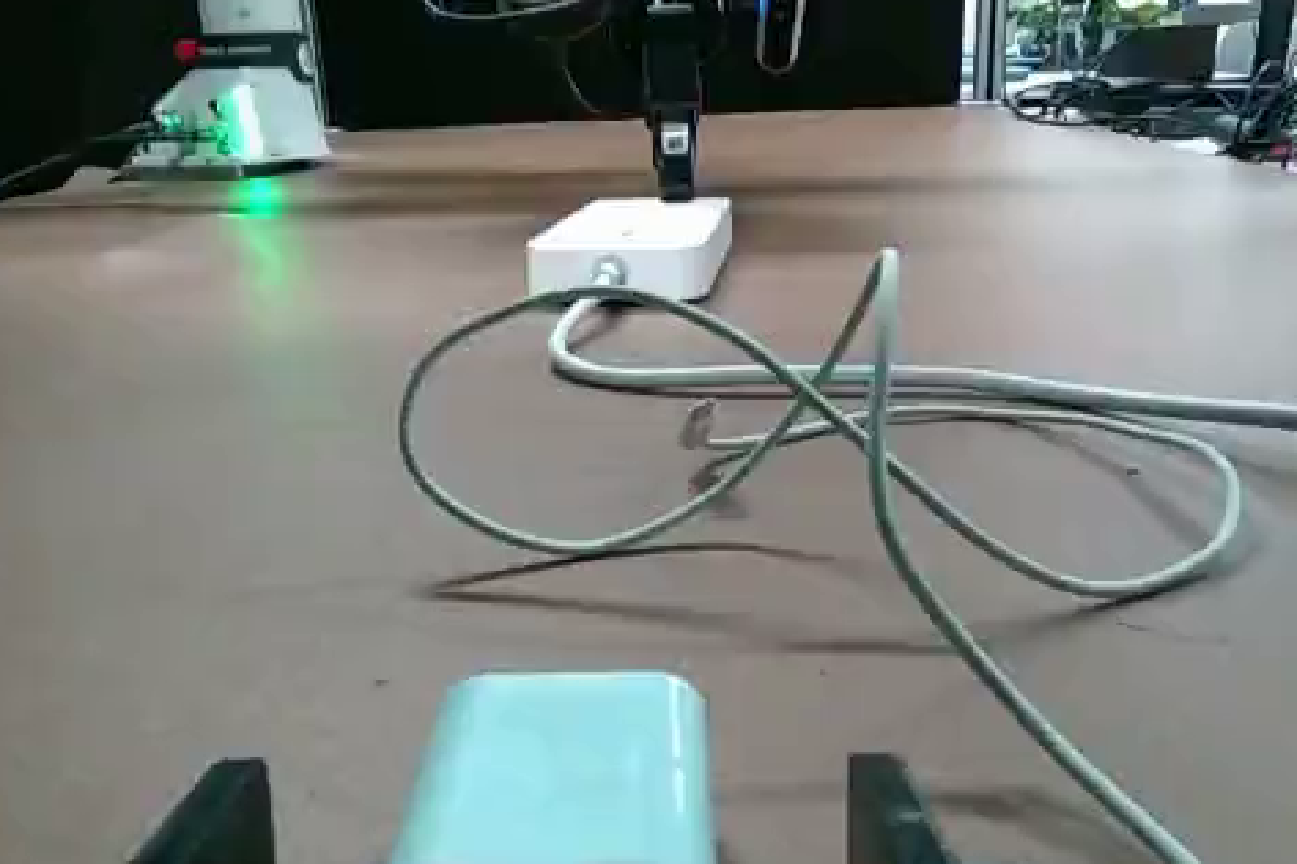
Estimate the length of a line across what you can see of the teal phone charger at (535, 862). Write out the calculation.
Actual size: about 4.1 cm
Opposite edges: (388, 862), (719, 862)
Apparent size = 719 - 388 = 331 px
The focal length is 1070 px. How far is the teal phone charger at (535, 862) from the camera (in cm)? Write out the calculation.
Distance from the camera = focal length * actual size / apparent size = 1070 * 4.1 / 331 = 13.3 cm
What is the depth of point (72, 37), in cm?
114.5
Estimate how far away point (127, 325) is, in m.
0.515
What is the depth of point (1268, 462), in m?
0.298
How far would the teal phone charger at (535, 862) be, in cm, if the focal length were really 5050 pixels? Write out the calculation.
Distance from the camera = focal length * actual size / apparent size = 5050 * 4.1 / 331 = 62.6 cm
